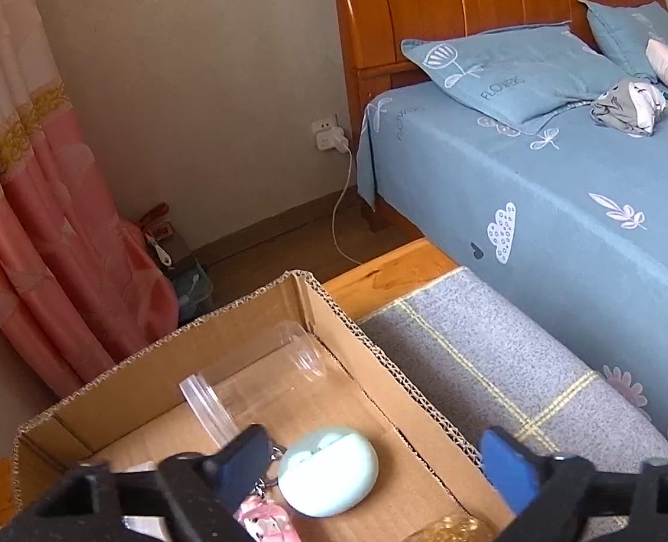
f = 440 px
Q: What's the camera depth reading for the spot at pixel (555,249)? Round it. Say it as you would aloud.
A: Sixty-nine centimetres.
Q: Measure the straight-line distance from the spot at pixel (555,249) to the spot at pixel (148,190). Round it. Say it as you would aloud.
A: One hundred four centimetres.
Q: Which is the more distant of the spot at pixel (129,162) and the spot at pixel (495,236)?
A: The spot at pixel (129,162).
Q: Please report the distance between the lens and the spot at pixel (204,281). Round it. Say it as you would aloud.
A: One hundred six centimetres.
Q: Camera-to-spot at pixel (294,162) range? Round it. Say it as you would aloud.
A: One hundred thirty-six centimetres.
